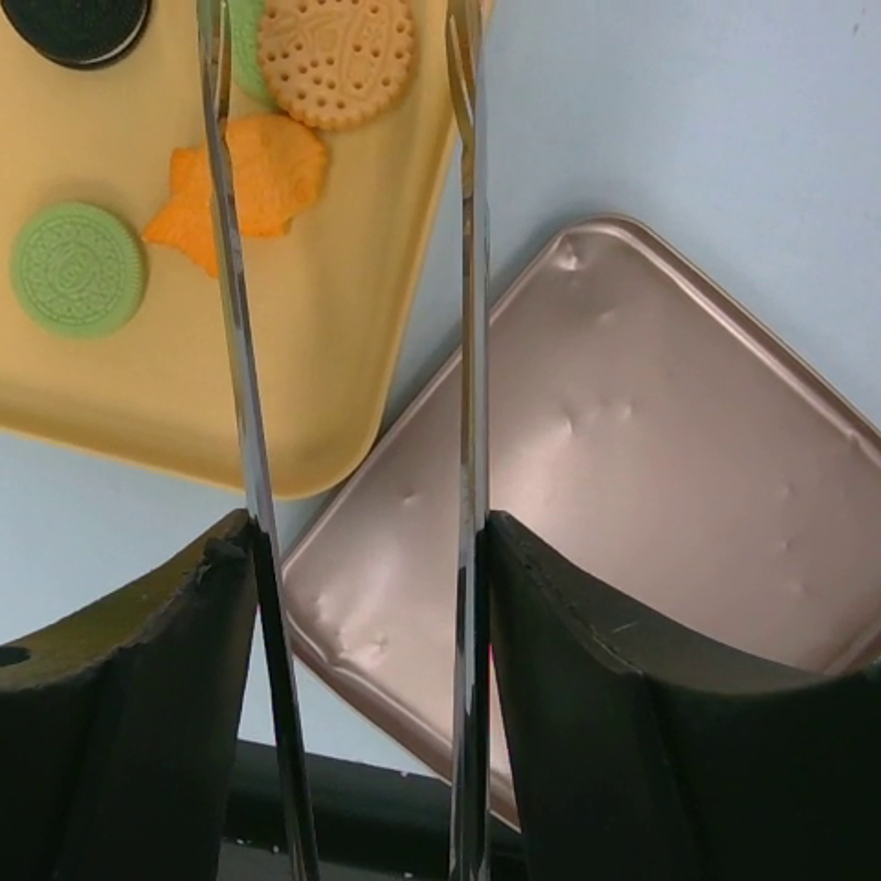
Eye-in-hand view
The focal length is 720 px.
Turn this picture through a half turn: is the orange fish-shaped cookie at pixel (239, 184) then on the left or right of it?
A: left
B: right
B
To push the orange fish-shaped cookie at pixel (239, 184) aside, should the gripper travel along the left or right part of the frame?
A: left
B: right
A
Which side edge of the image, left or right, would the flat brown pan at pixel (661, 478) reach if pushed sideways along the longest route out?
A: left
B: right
A
